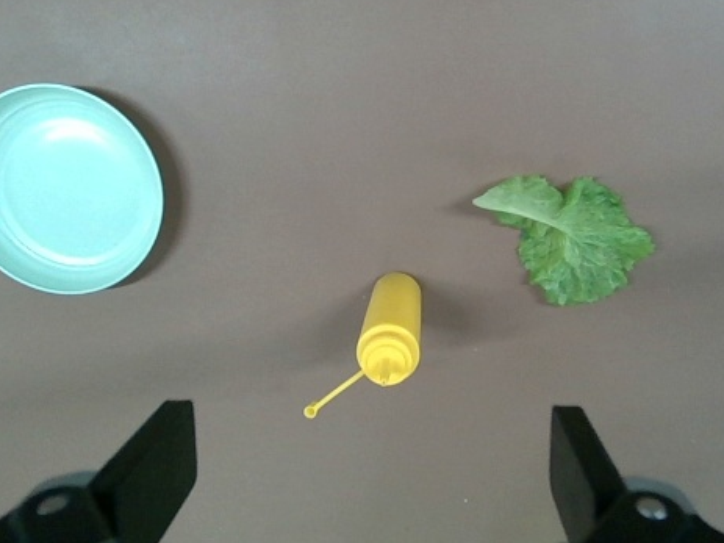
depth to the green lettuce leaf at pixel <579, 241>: 0.554 m
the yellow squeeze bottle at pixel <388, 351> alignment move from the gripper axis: 0.008 m left, then 0.083 m down
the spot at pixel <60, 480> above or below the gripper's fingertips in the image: below
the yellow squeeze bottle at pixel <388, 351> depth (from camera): 0.440 m
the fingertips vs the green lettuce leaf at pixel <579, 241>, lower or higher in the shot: lower
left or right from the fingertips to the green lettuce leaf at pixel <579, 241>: right
